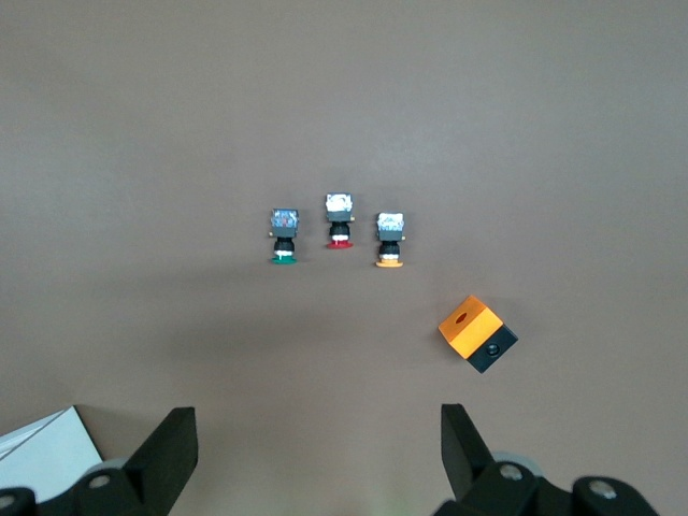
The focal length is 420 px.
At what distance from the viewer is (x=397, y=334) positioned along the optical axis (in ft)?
2.104

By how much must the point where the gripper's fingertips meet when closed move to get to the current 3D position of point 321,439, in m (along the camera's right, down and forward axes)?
(-0.029, 0.230, 0.506)

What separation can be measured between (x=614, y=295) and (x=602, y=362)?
10.9 cm

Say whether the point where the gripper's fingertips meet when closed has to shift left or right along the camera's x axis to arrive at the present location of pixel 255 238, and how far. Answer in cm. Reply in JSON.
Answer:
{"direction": "left", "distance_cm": 12.5}

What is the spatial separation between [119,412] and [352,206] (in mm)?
495

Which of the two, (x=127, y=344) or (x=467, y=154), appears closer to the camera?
(x=467, y=154)

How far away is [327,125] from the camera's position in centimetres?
59.2

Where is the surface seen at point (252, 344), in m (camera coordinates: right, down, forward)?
(-0.146, 0.131, 0.644)

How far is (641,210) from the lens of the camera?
606 millimetres

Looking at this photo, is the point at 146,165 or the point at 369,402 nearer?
the point at 146,165

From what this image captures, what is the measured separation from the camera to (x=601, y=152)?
1.948 feet

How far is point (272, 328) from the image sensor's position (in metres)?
0.640

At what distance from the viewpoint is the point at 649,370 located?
0.645 meters

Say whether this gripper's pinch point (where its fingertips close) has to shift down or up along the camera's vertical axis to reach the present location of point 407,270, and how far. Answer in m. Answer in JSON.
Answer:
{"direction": "up", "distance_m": 0.044}

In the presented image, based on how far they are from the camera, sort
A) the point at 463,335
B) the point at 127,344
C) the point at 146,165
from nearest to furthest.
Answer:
the point at 463,335 < the point at 146,165 < the point at 127,344

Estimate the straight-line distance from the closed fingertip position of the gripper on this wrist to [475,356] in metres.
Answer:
0.452

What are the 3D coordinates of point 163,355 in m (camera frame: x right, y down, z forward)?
(-0.286, 0.150, 0.648)

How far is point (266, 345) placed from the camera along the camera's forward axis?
645 mm

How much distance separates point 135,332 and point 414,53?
0.585m

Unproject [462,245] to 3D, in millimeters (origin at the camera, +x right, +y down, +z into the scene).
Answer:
(173, -21, 618)

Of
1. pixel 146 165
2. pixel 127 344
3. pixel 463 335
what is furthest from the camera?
pixel 127 344

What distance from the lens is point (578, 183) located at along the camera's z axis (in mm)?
601

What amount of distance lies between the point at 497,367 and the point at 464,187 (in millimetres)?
284

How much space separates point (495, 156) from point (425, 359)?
0.322 metres

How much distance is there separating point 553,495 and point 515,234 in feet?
1.827

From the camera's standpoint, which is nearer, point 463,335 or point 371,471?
point 463,335

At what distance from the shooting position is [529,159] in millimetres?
597
